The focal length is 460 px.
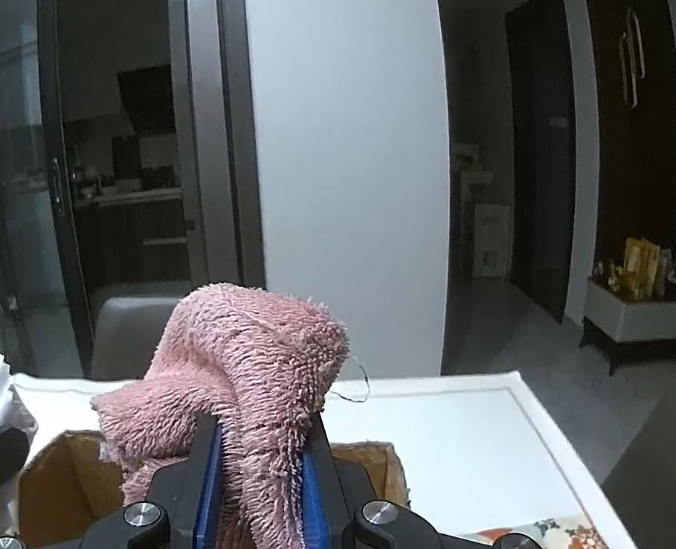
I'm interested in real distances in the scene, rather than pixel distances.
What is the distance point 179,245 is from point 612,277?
2.88m

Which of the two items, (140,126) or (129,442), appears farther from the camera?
(140,126)

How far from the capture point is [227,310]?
121mm

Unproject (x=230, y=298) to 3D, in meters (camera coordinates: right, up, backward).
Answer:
(-0.029, -0.007, -0.123)

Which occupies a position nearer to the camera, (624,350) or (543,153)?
(624,350)

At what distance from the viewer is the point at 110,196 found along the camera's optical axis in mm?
3251

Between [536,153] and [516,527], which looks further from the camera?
[536,153]

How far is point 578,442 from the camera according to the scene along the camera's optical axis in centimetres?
153.5

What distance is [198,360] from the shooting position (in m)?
0.12

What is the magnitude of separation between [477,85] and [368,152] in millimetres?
2491

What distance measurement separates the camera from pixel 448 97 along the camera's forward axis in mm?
1300

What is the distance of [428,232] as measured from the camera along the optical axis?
140.8 centimetres

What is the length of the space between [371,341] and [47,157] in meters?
1.31

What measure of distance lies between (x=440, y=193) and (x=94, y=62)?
311.4 centimetres

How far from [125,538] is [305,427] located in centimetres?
5.2

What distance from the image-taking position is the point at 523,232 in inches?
127.91

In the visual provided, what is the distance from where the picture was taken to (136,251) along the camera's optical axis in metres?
3.29

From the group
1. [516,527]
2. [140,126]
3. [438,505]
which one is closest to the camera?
[516,527]

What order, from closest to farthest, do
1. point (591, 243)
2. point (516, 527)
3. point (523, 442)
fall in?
1. point (516, 527)
2. point (523, 442)
3. point (591, 243)

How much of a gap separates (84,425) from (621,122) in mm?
2598

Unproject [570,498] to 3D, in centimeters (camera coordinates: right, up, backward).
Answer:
(24.9, -21.9, -38.8)

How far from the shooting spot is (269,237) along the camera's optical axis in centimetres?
139.5

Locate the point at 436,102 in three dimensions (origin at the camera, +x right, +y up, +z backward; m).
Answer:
(0.310, 0.516, -1.302)
